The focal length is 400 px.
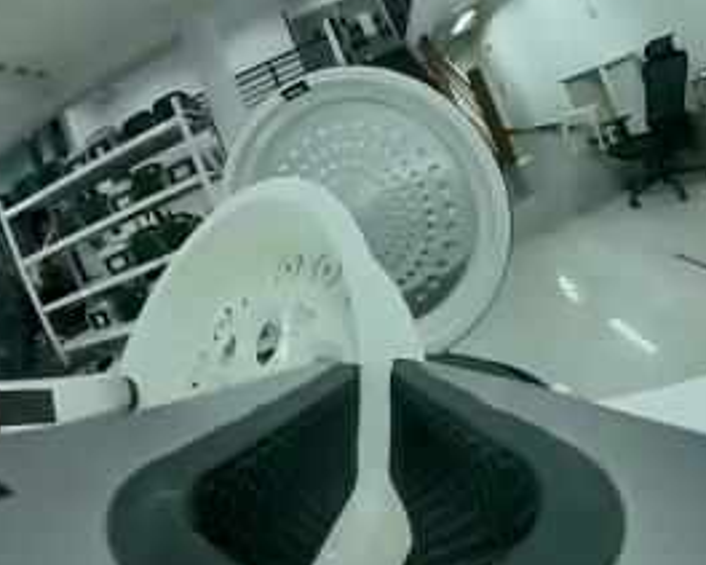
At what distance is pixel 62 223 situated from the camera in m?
3.013

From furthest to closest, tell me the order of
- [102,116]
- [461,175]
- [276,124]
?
[102,116] > [276,124] > [461,175]

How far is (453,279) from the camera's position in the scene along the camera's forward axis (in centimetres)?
34.1

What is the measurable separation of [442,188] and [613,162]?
3.361 m

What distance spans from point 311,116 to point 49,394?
27.8cm

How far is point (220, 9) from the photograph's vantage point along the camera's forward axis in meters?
2.583

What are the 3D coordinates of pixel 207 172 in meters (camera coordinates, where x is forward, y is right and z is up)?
(2.594, -0.997, 0.702)

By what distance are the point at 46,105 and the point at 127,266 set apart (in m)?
1.702

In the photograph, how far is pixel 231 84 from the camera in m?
2.835

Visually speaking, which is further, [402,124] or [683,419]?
[683,419]

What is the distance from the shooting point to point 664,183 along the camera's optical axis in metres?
2.513

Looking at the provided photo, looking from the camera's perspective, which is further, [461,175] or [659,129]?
[659,129]

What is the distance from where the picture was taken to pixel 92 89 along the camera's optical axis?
3.009 m

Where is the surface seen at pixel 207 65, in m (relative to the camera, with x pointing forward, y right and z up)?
(2.755, -1.181, 1.627)

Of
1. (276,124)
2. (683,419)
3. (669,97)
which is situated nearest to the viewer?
(276,124)

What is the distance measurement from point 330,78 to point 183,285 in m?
0.203

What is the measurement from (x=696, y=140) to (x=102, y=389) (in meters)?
3.492

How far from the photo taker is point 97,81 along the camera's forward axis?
2.896 metres

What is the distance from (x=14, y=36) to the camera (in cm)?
205.7

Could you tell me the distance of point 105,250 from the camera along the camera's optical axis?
9.852 ft

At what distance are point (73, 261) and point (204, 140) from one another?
175.2cm

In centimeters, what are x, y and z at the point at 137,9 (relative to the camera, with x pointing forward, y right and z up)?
(246.5, -174.9, 199.8)

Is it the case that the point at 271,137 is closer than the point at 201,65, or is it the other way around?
the point at 271,137
